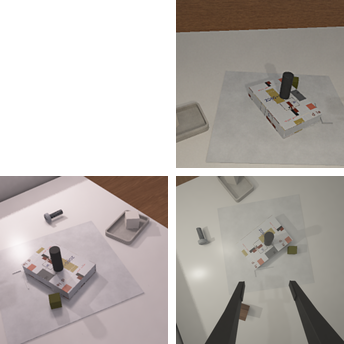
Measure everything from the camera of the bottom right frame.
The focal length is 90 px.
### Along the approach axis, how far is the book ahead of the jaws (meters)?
0.251 m.

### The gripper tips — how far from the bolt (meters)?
0.391 m.

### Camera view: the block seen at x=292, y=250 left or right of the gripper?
Right.

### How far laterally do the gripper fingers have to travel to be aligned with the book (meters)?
Left 0.019 m.

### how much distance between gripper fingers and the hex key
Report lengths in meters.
0.263 m.

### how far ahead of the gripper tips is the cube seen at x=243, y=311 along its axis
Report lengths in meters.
0.097 m.

